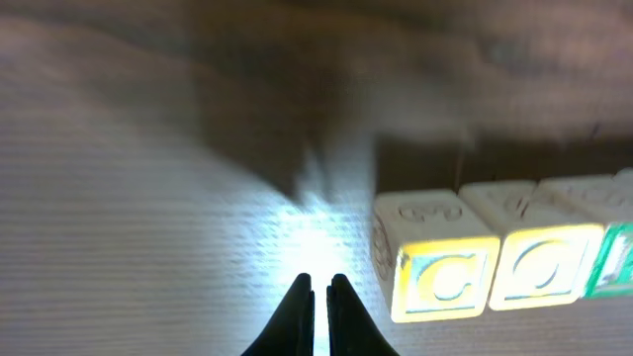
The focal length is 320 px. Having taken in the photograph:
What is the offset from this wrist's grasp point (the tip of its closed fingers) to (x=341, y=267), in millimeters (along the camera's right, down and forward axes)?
(10, 2, 33)

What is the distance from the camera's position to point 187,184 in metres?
0.109

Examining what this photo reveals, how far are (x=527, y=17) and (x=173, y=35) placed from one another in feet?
0.342

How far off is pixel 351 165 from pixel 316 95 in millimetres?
27

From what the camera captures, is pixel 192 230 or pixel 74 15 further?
pixel 192 230

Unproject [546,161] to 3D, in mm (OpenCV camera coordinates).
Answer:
(83, -6, 116)

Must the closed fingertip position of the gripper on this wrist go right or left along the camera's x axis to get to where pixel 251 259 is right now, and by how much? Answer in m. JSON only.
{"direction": "left", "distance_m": 0.025}

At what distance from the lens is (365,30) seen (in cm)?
9.4

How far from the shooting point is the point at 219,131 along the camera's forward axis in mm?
102

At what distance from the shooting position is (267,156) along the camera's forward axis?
107 millimetres

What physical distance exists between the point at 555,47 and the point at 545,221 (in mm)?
54

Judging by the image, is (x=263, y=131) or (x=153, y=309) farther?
(x=153, y=309)

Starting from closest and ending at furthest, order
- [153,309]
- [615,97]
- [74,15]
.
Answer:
[74,15] < [615,97] < [153,309]

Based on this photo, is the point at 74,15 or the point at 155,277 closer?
the point at 74,15

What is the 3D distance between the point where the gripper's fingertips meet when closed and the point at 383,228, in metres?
0.029

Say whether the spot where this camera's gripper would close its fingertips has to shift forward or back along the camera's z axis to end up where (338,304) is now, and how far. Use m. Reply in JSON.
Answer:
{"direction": "back", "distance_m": 0.021}

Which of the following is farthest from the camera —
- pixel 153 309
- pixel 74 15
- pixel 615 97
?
pixel 153 309

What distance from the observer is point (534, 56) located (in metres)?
0.100

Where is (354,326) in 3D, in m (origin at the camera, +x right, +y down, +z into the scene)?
(0.007, 0.029, 0.064)

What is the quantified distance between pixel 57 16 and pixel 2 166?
52 millimetres

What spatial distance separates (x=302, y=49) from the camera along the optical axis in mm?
95

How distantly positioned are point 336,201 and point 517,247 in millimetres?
57

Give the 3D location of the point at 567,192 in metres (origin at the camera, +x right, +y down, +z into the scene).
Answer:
(0.086, 0.005, 0.111)

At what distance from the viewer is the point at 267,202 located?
114mm

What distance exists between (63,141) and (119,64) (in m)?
0.032

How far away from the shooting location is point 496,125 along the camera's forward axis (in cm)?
10.9

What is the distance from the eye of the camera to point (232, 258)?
4.81 inches
